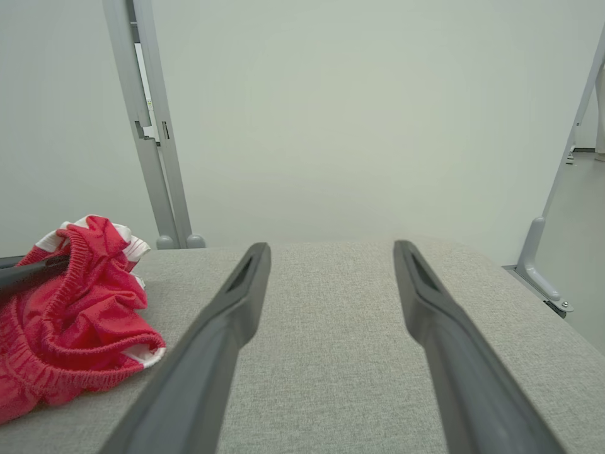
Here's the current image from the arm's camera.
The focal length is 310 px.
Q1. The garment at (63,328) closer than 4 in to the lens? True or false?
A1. False.

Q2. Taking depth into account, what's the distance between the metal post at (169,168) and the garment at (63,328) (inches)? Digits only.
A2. 20.2

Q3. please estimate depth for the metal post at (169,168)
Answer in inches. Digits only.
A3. 27.6

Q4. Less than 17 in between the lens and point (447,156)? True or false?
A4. False.

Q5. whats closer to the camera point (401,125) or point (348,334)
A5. point (348,334)

